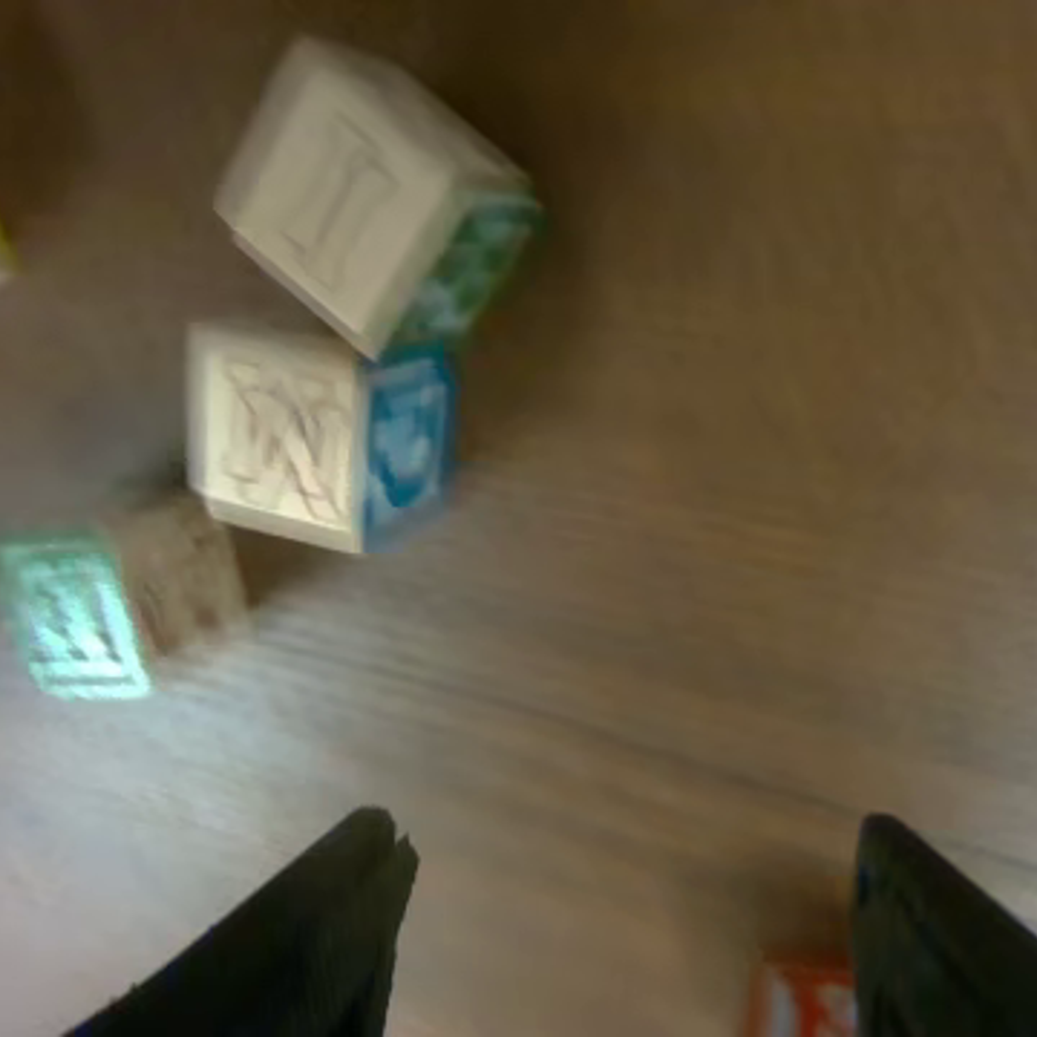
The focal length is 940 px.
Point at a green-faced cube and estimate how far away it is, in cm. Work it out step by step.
Position in the image: (119, 589)
Edges: (104, 521), (146, 694)
Size in pixels = √((146 − 104)² + (694 − 521)²) = 178 px
Actual size ≈ 3.3 cm
Depth = focal length × actual size / size in pixels = 940 × 3.3 / 178 = 17.4 cm
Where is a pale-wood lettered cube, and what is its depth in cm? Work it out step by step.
Position in the image: (375, 203)
Edges: (261, 111), (489, 300)
Size in pixels = √((489 − 261)² + (300 − 111)²) = 296 px
Actual size ≈ 4.4 cm
Depth = focal length × actual size / size in pixels = 940 × 4.4 / 296 = 14.0 cm
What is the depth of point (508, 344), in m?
0.17
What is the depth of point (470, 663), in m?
0.19
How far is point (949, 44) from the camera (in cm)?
13.5
